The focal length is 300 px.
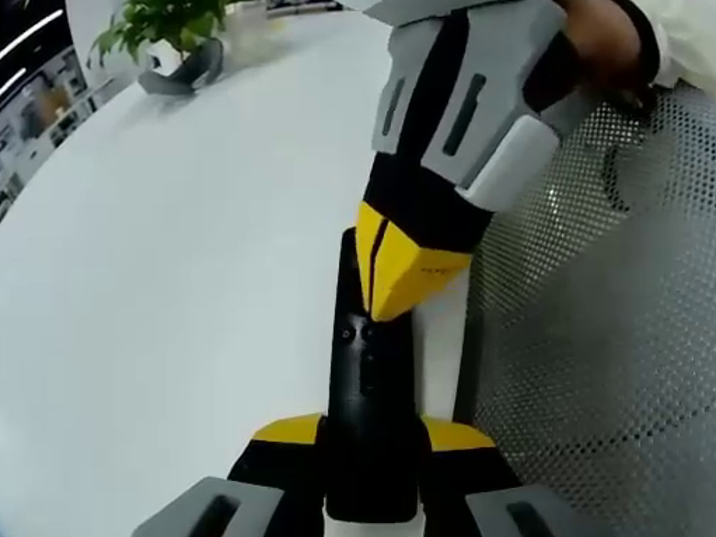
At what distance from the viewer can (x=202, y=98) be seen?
0.373 m

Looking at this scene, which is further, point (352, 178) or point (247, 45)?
point (247, 45)

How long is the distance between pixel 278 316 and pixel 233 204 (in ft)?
0.353

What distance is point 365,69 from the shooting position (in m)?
0.370

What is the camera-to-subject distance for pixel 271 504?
0.052 metres

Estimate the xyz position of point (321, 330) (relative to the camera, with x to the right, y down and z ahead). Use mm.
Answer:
(-19, 32, 152)

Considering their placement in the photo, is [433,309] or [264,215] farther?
[264,215]

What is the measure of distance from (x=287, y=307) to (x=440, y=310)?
0.273 feet

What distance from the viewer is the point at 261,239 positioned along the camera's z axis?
190 millimetres

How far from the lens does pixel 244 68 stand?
0.446 m

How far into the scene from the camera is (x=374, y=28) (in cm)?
59.5

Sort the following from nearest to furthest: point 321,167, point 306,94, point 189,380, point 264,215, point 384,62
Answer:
point 189,380, point 264,215, point 321,167, point 306,94, point 384,62

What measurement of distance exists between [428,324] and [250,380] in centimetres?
9.7

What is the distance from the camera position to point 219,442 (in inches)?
4.69

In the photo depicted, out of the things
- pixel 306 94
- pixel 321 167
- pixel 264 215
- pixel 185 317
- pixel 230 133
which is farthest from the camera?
pixel 306 94

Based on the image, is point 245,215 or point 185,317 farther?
point 245,215

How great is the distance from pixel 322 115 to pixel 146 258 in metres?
0.221

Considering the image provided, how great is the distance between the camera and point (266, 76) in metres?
0.391

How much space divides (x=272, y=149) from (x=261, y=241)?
113 mm

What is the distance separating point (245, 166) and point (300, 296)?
5.83 inches

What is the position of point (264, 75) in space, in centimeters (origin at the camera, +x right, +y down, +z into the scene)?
(-16.0, -31.7, 39.7)

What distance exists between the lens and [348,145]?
9.68 inches

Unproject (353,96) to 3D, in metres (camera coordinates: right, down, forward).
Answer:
(-0.008, -0.204, 0.310)
